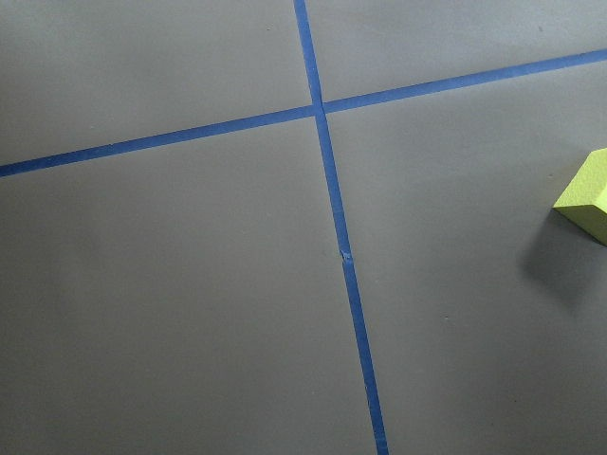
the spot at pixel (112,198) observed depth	40.0 centimeters
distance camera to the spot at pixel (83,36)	40.0 centimeters
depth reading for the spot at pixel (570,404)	38.8 centimeters
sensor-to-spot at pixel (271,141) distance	39.5 centimeters
